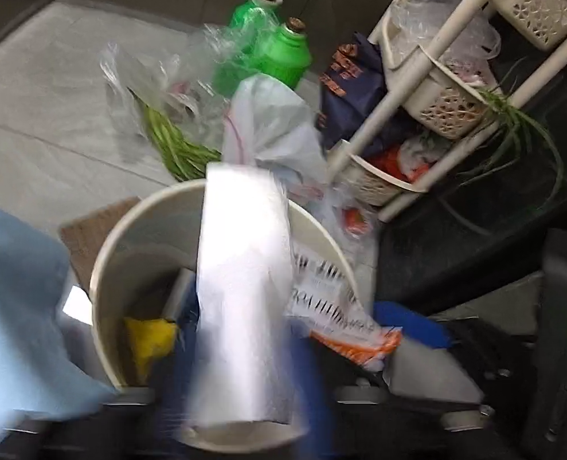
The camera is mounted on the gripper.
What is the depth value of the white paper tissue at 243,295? 0.136 metres
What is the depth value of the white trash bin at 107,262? 0.204 metres
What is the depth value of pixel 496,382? 0.149 metres
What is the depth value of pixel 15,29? 0.802 metres
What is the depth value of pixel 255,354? 0.123 metres
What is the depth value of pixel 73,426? 0.066 metres
